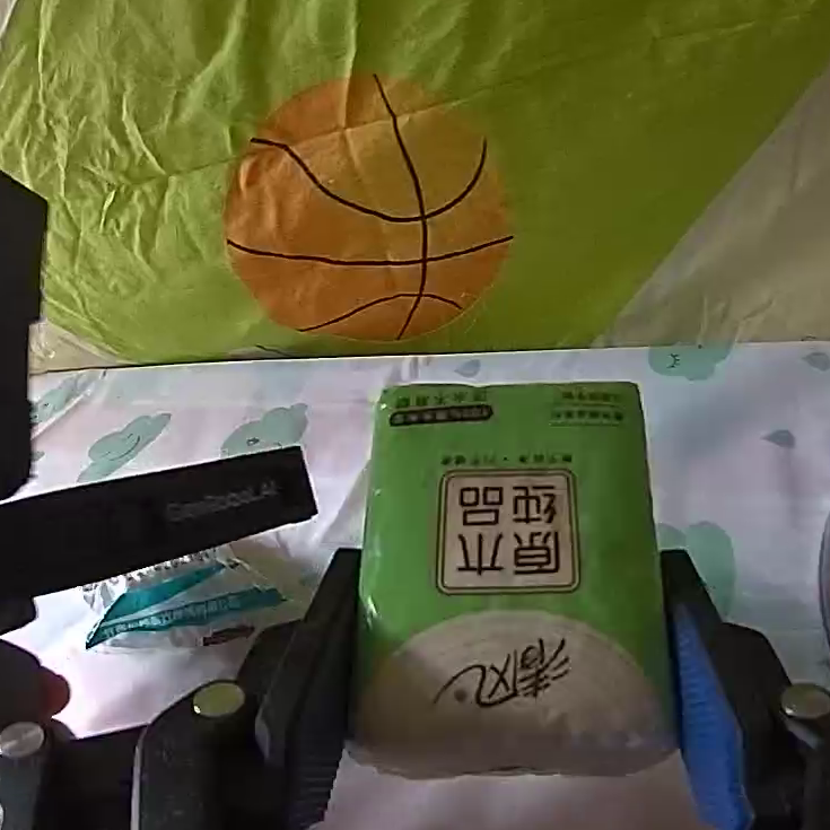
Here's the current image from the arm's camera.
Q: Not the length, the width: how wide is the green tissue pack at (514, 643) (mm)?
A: ~46 mm
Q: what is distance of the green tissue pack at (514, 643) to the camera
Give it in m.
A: ~0.096 m
